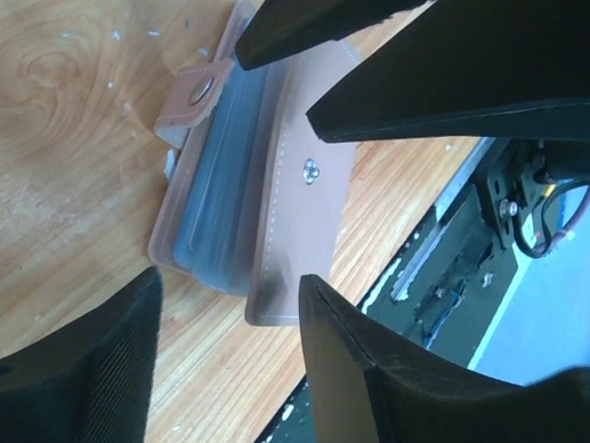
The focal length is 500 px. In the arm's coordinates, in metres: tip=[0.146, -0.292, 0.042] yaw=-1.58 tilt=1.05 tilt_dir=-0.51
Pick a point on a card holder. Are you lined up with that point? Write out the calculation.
Card holder: pixel (247, 227)
Spot straight below the gripper: (195, 275)
Gap right in the picture: about 0.012 m
Gap up in the picture: about 0.016 m
Picture right, in the arm's axes = (cos(yaw), sin(yaw)) = (cos(-1.58), sin(-1.58)) = (-0.009, -1.000)
Picture up, in the arm's axes = (-sin(yaw), cos(yaw)) = (1.000, -0.009)
Move = gap right * picture right + gap up * picture up = 0.012 * (-0.009, -1.000) + 0.016 * (1.000, -0.009) = (0.016, -0.012) m
Target = tip + move = (0.146, -0.292) + (0.016, -0.012) = (0.162, -0.304) m
Distance to move = sqrt(0.016^2 + (-0.012)^2) = 0.02000 m
Lined up (within 0.02 m)? 0.02000 >= 0.02, so no
